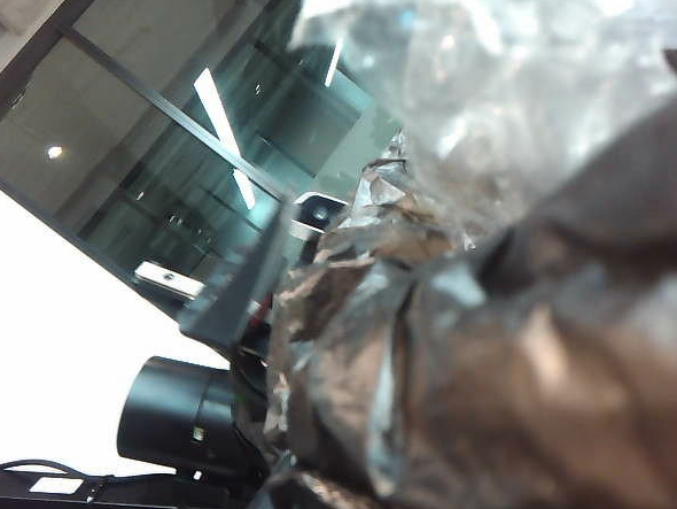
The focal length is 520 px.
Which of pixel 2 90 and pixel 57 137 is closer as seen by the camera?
pixel 2 90

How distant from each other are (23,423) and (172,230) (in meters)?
2.864

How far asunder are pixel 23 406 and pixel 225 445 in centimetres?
73.4

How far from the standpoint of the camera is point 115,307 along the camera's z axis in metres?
0.911

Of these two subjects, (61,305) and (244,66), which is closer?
(61,305)

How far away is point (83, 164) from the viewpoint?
341.0 cm

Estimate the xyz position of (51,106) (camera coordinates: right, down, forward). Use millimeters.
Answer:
(-1569, -809, 2880)

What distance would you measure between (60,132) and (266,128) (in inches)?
48.41

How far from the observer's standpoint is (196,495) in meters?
0.308

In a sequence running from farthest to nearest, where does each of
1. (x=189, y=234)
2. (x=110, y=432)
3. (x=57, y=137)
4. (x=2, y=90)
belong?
(x=189, y=234)
(x=57, y=137)
(x=2, y=90)
(x=110, y=432)

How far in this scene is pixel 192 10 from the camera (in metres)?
3.277

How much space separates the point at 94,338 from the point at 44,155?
2650 millimetres

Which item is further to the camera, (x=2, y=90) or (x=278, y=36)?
(x=278, y=36)

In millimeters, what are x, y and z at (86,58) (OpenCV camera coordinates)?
(-1362, -1062, 2851)

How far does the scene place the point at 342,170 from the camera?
2.829 metres

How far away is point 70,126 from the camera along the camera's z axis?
3.106 m

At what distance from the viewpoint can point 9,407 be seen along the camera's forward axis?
2.812ft

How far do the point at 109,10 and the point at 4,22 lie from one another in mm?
553

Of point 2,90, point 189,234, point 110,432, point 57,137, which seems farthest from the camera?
point 189,234

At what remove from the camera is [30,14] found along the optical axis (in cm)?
239.7

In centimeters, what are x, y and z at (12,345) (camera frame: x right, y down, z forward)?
(-54.2, 15.1, 87.7)

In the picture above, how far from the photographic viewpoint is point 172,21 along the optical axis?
3.197m

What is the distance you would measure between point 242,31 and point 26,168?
1.612 metres
